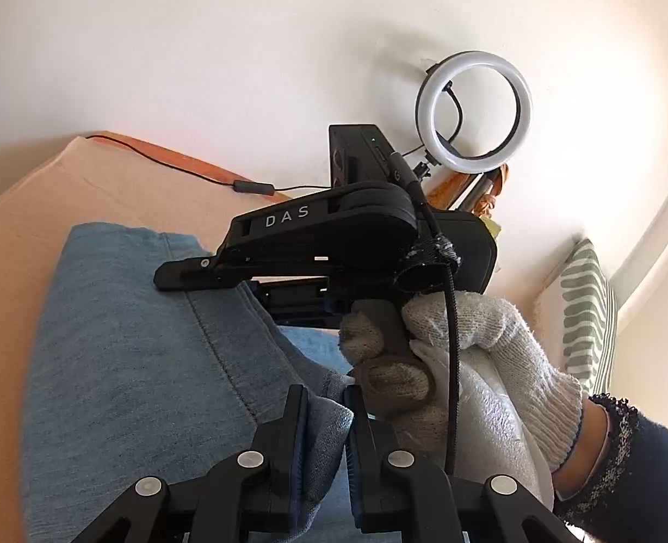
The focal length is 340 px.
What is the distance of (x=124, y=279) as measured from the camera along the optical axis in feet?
0.561

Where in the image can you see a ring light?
[473,105]

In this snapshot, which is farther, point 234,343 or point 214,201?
point 214,201

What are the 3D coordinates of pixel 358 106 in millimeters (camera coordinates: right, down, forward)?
(47, -315, 578)

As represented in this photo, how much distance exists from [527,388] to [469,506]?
91 millimetres

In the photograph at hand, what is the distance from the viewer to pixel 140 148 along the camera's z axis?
0.473 meters

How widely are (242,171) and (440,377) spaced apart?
0.572 meters

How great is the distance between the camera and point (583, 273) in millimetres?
871

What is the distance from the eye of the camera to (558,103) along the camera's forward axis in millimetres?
630

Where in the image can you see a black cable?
(179, 169)

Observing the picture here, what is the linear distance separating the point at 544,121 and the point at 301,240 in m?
0.837

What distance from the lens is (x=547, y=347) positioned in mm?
870

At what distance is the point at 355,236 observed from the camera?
0.446 feet

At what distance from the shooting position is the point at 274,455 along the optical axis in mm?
76

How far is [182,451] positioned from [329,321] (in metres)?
0.096

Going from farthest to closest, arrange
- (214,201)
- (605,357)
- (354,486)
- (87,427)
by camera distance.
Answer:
1. (605,357)
2. (214,201)
3. (87,427)
4. (354,486)

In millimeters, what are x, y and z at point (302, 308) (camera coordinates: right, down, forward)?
(-16, 19, 171)

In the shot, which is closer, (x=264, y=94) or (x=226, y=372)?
(x=226, y=372)

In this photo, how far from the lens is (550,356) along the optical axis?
857 millimetres
